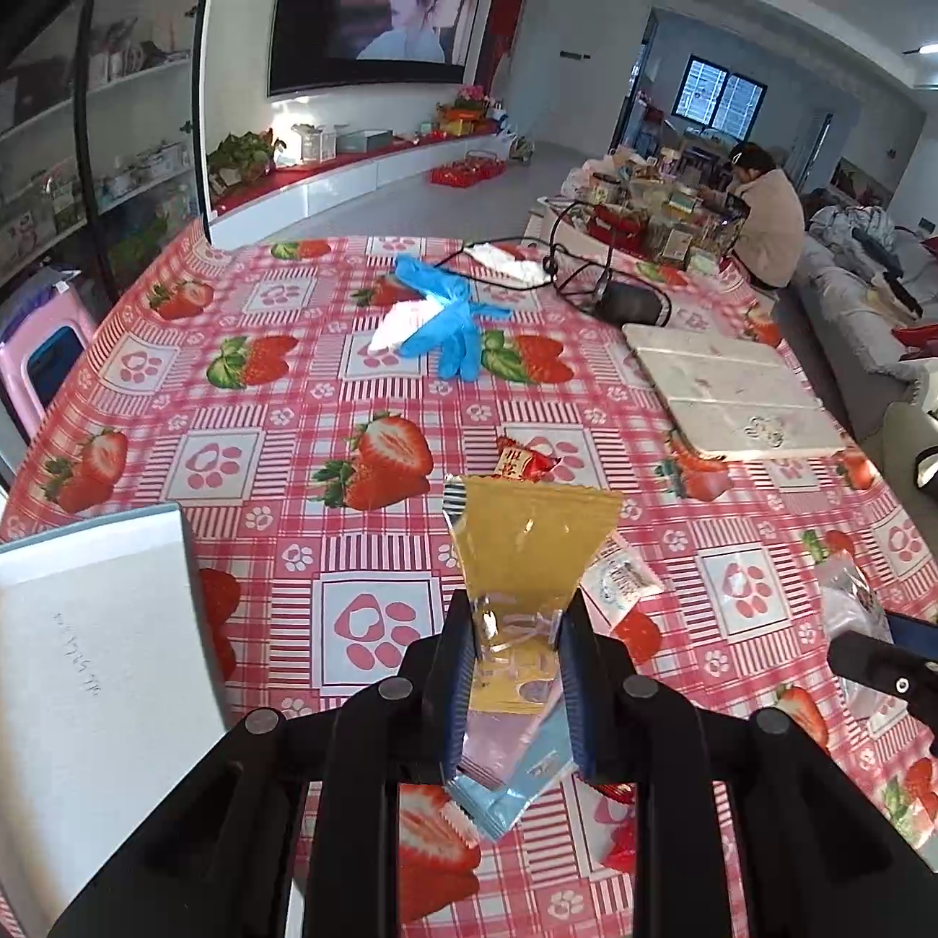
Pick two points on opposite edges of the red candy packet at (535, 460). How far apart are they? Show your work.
True span ≈ 3.8 cm
Edge pixels: (498, 456), (557, 463)
Apparent span = √((557 - 498)² + (463 - 456)²) = 59 px
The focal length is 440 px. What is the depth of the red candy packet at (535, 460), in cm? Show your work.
Depth = focal length · true span / apparent span = 440 · 3.8 / 59 = 28.3 cm
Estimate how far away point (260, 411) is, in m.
0.297
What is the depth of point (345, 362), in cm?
34.4
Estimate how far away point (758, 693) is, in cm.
23.9
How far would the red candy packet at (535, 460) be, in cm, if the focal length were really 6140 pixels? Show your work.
Depth = focal length · true span / apparent span = 6140 · 3.8 / 59 = 395.5 cm
